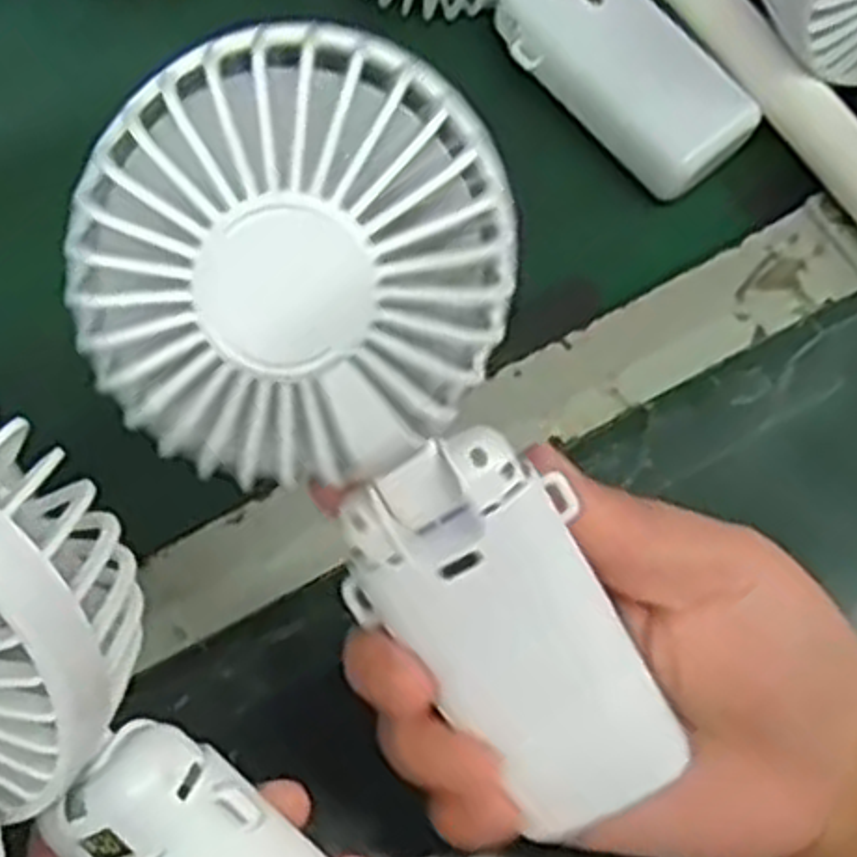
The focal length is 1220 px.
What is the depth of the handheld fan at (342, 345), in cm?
26.0
